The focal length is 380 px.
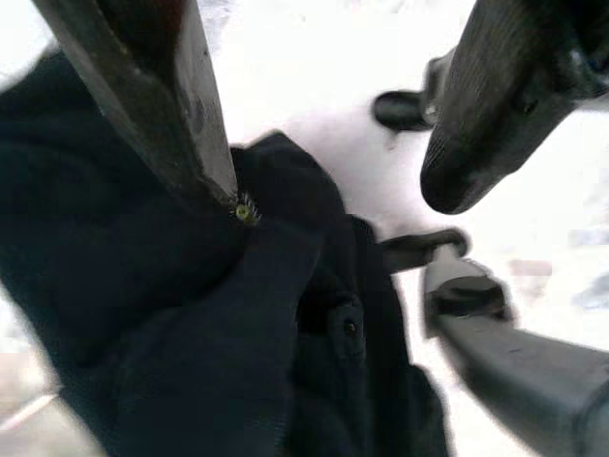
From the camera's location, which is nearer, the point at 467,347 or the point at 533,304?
the point at 467,347

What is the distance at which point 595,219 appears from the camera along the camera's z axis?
2.329 feet

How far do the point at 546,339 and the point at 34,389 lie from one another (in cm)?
98.1

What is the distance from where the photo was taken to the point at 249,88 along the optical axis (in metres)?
0.664

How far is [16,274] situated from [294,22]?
651mm

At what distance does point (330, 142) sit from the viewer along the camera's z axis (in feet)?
2.236

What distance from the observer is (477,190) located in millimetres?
85

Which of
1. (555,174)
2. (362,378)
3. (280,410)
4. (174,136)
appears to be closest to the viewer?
(174,136)

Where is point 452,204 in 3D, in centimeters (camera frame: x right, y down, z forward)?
(3.8, -0.6, 9.9)

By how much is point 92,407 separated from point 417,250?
59.8 centimetres

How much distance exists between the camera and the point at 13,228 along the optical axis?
0.113 metres

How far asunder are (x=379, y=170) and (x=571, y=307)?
1.576ft

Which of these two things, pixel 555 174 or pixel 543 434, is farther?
pixel 555 174

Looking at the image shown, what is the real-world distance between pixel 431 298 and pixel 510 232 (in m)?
0.374

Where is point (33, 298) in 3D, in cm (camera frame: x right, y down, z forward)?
(-7.5, 1.9, 10.6)

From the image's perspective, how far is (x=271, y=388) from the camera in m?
0.096

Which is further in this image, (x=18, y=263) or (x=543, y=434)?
(x=543, y=434)

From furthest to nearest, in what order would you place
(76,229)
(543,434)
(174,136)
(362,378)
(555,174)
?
(555,174) → (543,434) → (362,378) → (76,229) → (174,136)

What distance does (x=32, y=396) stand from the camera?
32.82 inches

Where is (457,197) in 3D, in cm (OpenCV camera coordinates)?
(3.7, -0.8, 9.2)

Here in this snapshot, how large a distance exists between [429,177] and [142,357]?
0.088m

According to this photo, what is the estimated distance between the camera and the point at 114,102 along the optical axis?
2.35 inches

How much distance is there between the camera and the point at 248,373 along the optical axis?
0.323 feet
